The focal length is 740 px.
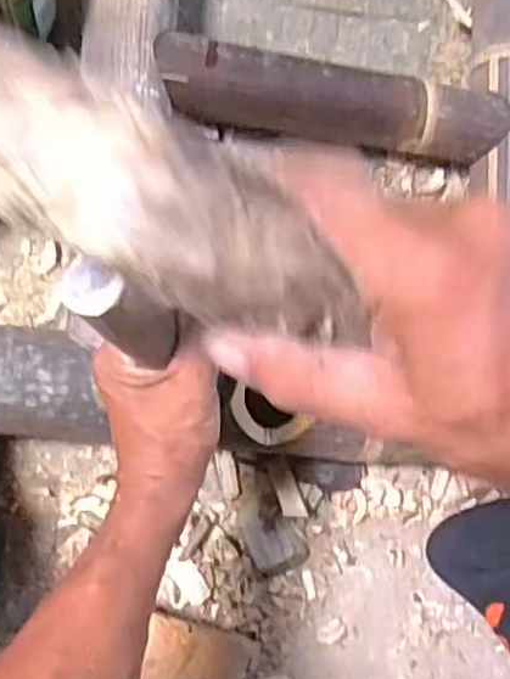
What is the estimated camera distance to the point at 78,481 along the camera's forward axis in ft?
1.927

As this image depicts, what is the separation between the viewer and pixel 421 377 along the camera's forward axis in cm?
21.8

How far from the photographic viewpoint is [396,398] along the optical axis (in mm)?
232

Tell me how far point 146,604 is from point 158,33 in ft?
1.378

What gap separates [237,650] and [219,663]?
17 millimetres

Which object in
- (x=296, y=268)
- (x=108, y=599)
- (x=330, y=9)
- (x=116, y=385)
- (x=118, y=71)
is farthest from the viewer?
(x=330, y=9)

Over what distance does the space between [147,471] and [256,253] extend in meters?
0.220

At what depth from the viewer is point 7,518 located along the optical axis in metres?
0.569

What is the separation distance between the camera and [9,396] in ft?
1.681

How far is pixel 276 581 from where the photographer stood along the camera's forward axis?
1.978ft

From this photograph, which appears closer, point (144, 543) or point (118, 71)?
point (144, 543)

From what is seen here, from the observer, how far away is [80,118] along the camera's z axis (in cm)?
23.2

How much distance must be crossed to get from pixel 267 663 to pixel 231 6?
56.3 cm

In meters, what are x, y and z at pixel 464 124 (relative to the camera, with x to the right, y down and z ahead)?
(0.174, -0.176, 0.637)

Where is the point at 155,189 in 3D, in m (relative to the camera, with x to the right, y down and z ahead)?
(-0.030, -0.045, 0.233)

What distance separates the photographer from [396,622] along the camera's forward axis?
624 mm

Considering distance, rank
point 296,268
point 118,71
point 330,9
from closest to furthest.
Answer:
point 296,268, point 118,71, point 330,9

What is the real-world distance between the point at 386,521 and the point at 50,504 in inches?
11.27

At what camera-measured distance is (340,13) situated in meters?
0.711

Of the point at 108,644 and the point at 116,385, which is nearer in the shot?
the point at 108,644

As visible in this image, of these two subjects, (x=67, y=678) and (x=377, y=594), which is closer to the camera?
(x=67, y=678)

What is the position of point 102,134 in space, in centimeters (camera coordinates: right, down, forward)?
(-4.6, -6.1, 23.1)

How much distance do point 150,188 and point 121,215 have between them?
0.013m
